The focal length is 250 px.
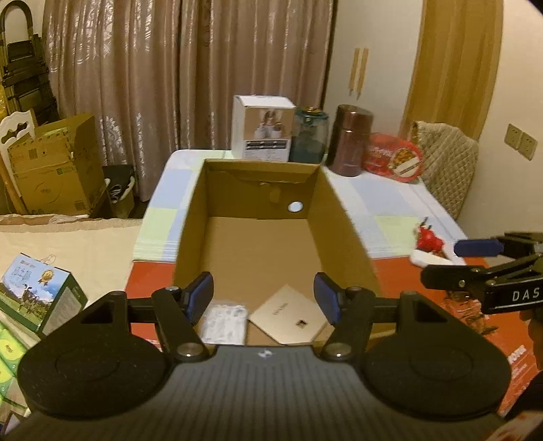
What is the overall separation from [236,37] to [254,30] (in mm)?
122

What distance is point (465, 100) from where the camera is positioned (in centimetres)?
70.5

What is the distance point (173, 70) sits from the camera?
1226mm

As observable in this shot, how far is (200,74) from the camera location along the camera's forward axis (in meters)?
1.278

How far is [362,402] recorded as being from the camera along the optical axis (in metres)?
0.040

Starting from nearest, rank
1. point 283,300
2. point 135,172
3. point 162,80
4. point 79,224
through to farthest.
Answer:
point 283,300
point 79,224
point 162,80
point 135,172

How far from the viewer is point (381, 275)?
426 mm

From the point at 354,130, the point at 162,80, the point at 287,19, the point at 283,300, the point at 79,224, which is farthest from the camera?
the point at 162,80

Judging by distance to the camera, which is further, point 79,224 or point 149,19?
point 149,19

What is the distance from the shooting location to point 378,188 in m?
0.679

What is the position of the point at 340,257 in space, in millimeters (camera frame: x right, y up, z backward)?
(111, -62, -357)

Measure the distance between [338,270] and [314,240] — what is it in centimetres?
12.7

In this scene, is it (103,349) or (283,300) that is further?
(283,300)

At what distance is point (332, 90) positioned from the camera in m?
1.322

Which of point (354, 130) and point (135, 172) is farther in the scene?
point (135, 172)

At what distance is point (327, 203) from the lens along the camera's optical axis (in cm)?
41.6

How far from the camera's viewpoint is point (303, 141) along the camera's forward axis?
0.665 meters

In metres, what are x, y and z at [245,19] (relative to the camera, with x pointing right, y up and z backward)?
(-0.113, 1.125, -1.136)

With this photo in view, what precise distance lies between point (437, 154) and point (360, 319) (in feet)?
3.183

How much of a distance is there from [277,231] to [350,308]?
40.9 centimetres

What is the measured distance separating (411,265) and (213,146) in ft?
4.482

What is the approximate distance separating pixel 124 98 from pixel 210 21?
2.357 feet

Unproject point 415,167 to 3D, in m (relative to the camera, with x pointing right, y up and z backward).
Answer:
(0.477, 0.153, -0.695)
